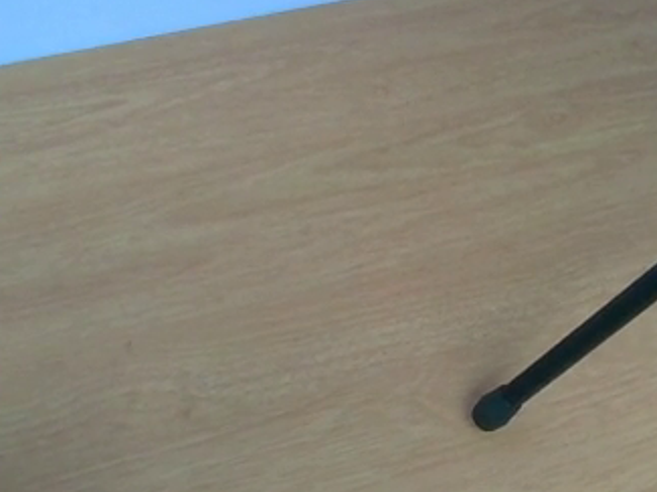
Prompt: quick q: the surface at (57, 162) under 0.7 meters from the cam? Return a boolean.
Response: True

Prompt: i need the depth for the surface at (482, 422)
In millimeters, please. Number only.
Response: 402

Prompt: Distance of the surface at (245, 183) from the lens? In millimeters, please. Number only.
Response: 527

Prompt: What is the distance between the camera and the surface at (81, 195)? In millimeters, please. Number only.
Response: 526

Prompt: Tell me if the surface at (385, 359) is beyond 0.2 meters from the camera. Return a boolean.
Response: True

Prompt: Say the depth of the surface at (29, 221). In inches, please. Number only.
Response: 20.2

